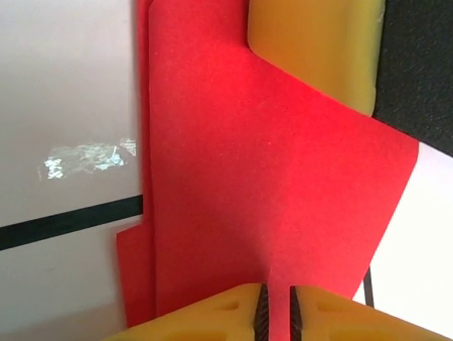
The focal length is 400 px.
**How far away from the fingertips is the red paper at column 276, row 183 (inches)? No need to be exact.**
about 1 inch

